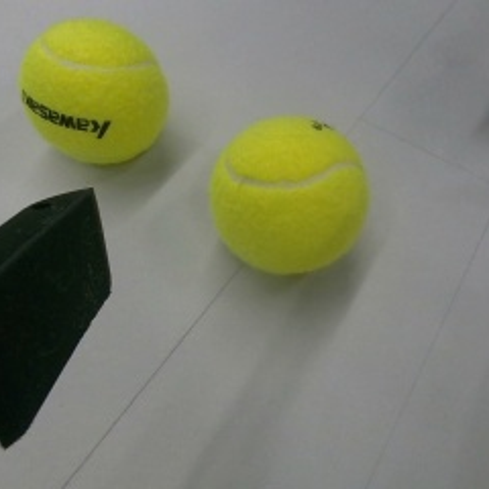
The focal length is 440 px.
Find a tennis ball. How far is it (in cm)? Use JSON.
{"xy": [92, 82], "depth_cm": 18.6}
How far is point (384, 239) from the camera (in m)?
0.224
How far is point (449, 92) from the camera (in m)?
0.291
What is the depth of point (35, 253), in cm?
7.0
